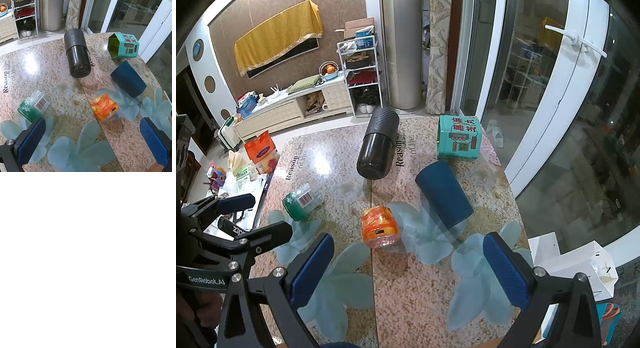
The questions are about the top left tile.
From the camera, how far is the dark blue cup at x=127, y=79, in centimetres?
35.0
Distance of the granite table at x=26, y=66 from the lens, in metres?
0.348
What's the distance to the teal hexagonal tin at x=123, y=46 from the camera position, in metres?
0.379
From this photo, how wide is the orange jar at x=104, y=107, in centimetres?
6.0
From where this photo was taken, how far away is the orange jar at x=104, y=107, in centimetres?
27.6
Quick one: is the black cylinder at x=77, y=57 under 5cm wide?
no
